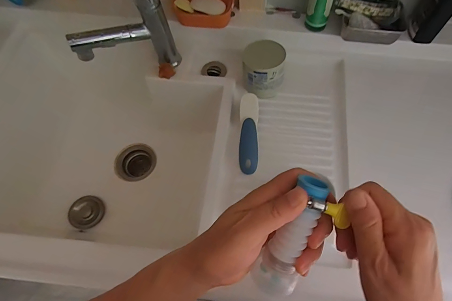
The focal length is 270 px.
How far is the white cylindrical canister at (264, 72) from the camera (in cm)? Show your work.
Edges: (264, 39), (264, 98)
Physical span parallel to the image plane ≈ 12.6 cm
Span in the image = 98 - 39 = 59 px
Depth = focal length · physical span / span in the image = 270 · 12.6 / 59 = 57.7 cm
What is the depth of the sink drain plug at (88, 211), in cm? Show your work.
Edges: (67, 213), (105, 213)
Physical span parallel to the image plane ≈ 9.5 cm
Span in the image = 105 - 67 = 38 px
Depth = focal length · physical span / span in the image = 270 · 9.5 / 38 = 67.5 cm
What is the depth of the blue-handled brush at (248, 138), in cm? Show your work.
Edges: (249, 93), (248, 174)
Physical span parallel to the image plane ≈ 16.6 cm
Span in the image = √((249 - 248)² + (174 - 93)²) = 81 px
Depth = focal length · physical span / span in the image = 270 · 16.6 / 81 = 55.3 cm
